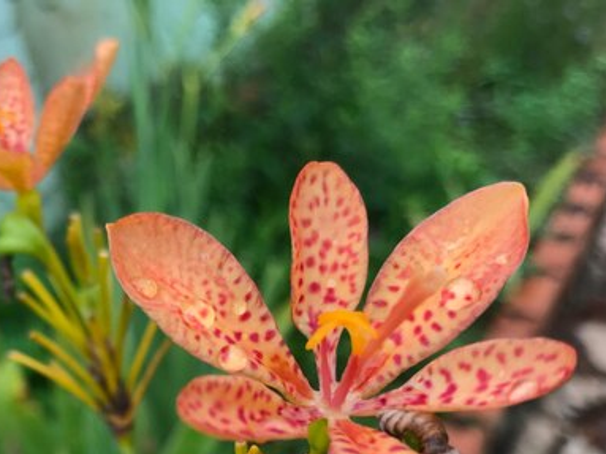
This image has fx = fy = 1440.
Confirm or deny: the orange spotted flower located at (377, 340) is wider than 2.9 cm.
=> yes
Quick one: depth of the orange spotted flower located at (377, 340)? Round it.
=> 18 cm
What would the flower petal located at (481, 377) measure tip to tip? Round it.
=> 3 cm
